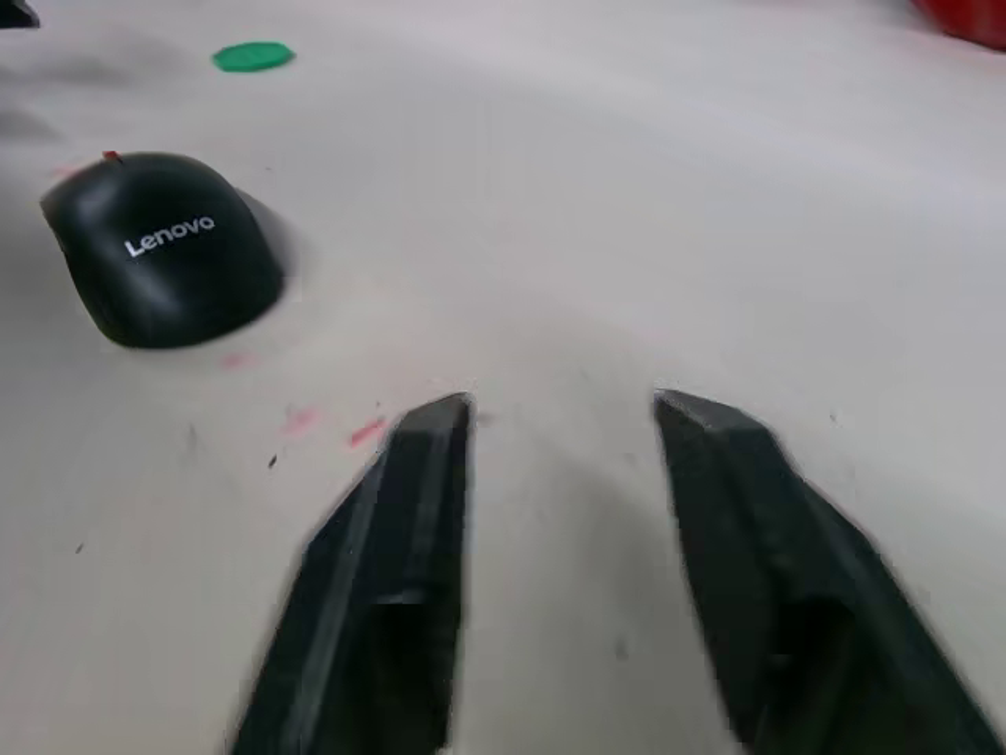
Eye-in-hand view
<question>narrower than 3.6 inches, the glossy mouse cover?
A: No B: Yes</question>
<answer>B</answer>
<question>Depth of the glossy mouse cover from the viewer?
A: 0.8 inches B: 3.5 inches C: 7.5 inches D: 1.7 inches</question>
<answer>C</answer>
